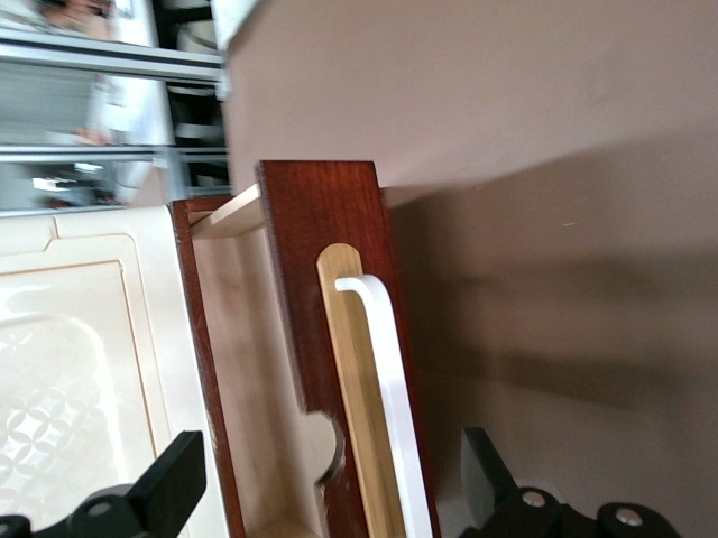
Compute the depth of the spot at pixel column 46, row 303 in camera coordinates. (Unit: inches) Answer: 11.5 in.
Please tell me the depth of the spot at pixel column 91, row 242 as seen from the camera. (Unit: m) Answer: 0.305 m.
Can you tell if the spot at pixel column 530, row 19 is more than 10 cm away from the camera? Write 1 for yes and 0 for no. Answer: 1
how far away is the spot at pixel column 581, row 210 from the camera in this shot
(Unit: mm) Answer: 271 mm.
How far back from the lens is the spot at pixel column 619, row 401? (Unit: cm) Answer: 27.4 cm.
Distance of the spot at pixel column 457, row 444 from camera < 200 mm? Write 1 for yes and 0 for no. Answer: 0
